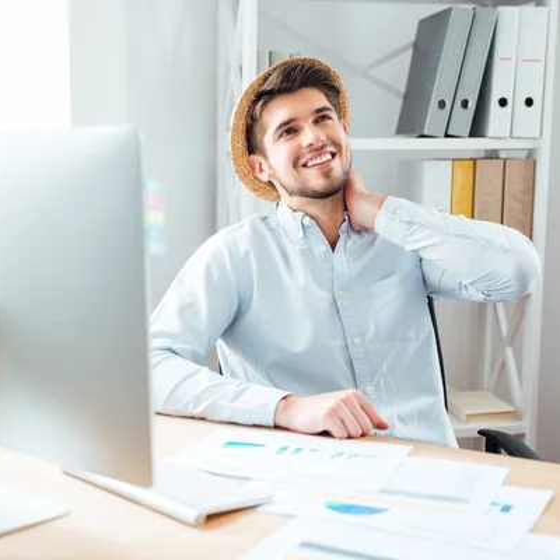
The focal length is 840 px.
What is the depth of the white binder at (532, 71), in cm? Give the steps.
Edge pixels: (535, 6), (525, 138)
True size ≈ 36.0 cm
Size in the image = √((535 − 525)² + (138 − 6)²) = 132 px
Depth = focal length × true size ÷ size in the image = 840 × 36.0 ÷ 132 = 229.1 cm
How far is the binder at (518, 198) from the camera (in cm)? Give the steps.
Edge pixels: (527, 158), (525, 235)
True size ≈ 22.1 cm
Size in the image = √((527 − 525)² + (235 − 158)²) = 77 px
Depth = focal length × true size ÷ size in the image = 840 × 22.1 ÷ 77 = 241.1 cm
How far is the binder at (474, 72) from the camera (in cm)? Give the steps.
Edge pixels: (487, 7), (457, 137)
True size ≈ 36.3 cm
Size in the image = √((487 − 457)² + (137 − 7)²) = 133 px
Depth = focal length × true size ÷ size in the image = 840 × 36.3 ÷ 133 = 229.3 cm
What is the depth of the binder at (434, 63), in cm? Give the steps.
Edge pixels: (448, 7), (419, 136)
True size ≈ 36.4 cm
Size in the image = √((448 − 419)² + (136 − 7)²) = 132 px
Depth = focal length × true size ÷ size in the image = 840 × 36.4 ÷ 132 = 231.6 cm
